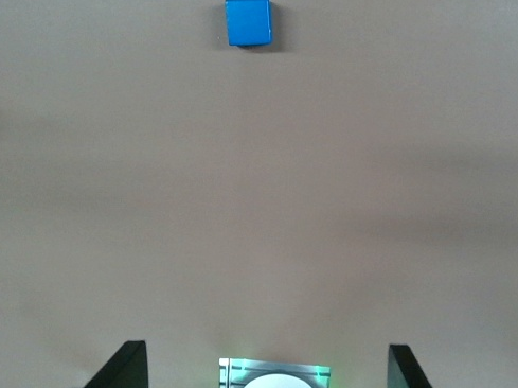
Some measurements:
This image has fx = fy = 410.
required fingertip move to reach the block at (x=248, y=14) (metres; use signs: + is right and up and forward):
[-0.04, +0.24, +0.34]
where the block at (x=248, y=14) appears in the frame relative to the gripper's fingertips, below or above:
above
